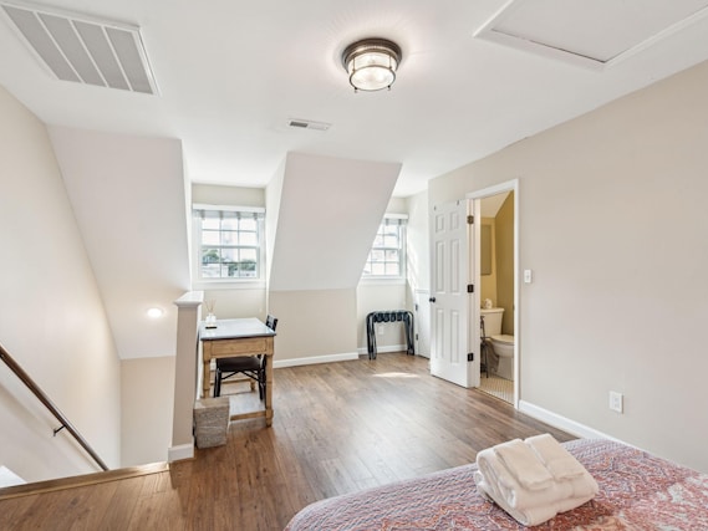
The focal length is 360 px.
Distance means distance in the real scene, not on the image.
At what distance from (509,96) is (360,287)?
3.59 m

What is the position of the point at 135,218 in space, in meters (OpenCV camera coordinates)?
(-2.13, -0.46, 3.55)

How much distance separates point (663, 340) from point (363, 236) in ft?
10.3

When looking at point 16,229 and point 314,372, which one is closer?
point 16,229

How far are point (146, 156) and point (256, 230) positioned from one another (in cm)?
203

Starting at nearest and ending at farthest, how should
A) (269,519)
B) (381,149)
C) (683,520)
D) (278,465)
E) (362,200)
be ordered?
(683,520) < (269,519) < (278,465) < (381,149) < (362,200)

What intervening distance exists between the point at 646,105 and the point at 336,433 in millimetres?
3212

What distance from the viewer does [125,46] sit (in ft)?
6.25

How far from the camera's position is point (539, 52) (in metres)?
1.97

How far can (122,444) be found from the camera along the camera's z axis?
14.7ft

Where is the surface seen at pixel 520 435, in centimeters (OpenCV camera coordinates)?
(129, 132, 282)

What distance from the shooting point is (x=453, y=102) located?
257 centimetres

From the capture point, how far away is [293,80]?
2297 millimetres

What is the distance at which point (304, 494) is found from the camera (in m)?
2.14

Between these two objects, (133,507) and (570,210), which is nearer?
(133,507)

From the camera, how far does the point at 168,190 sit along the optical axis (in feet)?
11.4

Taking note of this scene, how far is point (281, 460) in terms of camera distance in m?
2.52

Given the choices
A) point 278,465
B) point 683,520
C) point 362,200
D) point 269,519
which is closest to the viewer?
point 683,520

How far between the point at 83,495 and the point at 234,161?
3031 millimetres

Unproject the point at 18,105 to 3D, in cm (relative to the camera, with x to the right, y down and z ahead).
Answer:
(-232, -111, 253)

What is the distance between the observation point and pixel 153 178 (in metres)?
3.37

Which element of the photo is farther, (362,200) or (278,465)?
(362,200)

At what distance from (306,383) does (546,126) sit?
3485mm
